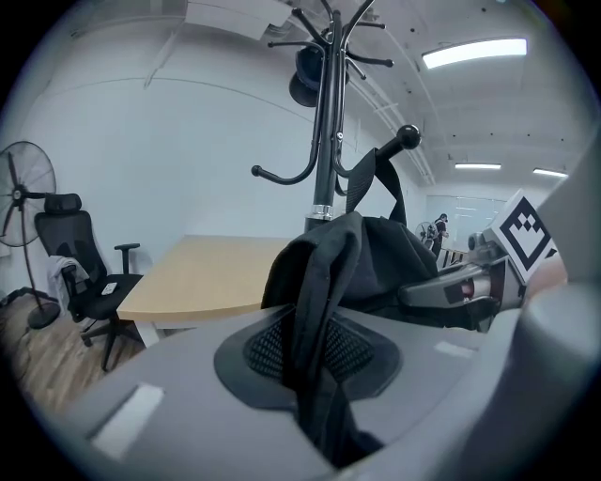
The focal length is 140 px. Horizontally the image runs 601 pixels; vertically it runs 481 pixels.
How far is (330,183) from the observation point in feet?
0.670

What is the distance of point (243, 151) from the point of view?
3.481 feet

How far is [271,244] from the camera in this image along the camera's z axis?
104.5cm

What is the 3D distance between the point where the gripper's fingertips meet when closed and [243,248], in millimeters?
813

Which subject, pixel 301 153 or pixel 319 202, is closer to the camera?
pixel 319 202

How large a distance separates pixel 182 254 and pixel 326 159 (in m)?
0.779

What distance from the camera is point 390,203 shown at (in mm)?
2547

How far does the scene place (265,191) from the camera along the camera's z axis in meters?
1.241

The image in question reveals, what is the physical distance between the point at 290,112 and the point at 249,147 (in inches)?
24.85

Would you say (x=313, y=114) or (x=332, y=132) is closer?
(x=332, y=132)

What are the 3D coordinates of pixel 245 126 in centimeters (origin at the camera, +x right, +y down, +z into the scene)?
(-49.8, -98.6, 101.0)

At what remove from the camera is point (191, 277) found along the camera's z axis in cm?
41.6

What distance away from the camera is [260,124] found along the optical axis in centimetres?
107.4

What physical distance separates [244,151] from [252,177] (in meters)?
0.235

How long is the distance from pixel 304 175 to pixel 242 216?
3.550ft

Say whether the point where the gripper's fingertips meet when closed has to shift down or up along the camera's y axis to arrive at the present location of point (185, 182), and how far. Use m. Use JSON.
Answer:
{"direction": "up", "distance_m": 0.476}

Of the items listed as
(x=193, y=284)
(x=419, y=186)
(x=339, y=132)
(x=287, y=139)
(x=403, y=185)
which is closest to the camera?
(x=339, y=132)

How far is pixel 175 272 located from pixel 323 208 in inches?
22.73

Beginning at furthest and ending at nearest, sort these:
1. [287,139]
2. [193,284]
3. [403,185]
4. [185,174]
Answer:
[403,185] > [287,139] > [185,174] > [193,284]

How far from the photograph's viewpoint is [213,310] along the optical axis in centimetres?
30.1

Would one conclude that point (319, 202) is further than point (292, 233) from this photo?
No

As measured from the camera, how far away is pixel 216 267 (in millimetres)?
528

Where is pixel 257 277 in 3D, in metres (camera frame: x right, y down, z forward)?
(-0.164, 0.148, 0.501)

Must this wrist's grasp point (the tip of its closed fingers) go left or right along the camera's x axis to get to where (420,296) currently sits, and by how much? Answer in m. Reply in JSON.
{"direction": "right", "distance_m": 0.108}

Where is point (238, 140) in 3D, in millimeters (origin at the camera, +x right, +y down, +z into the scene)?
(-541, -838, 1016)

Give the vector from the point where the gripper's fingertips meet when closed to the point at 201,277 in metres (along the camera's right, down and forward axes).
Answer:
(-0.364, 0.088, 0.321)

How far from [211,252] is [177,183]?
684mm
